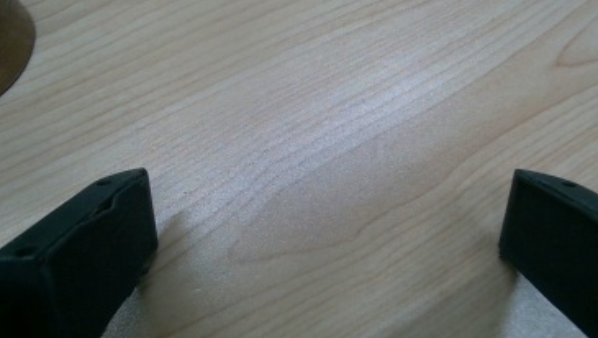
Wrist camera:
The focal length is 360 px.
Input: Depth estimate for the spot at pixel (307, 94), please. A rough figure will do. Don't use digits.
Output: Twelve centimetres
Input: I want to know how far the spot at pixel (31, 100) is from the camera. A rough figure will do. Don't use digits.
Output: Twelve centimetres
Input: What depth would a depth sensor at the camera report for the spot at pixel (426, 40)? A rough figure will do. Don't use digits.
Output: Thirteen centimetres
Input: How far is the spot at pixel (200, 43) to the spot at pixel (307, 94)? A rough figure will do. Don't use digits.
Output: Four centimetres
Input: How far is the spot at pixel (446, 112) from where the picture was taken? A rough figure will do. Don't use digits.
Output: Twelve centimetres
Input: Would you say the spot at pixel (333, 286) sits under 20 centimetres away from the camera?
Output: Yes
